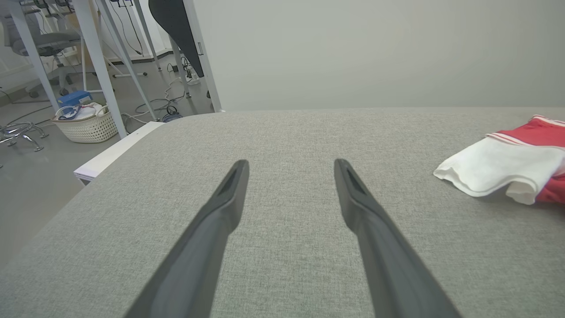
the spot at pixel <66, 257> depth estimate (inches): 8.2
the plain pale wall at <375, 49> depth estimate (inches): 21.7
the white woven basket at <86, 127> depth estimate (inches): 42.6
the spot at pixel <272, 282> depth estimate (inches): 6.7
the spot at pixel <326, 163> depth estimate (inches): 10.7
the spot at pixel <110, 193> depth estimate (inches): 11.1
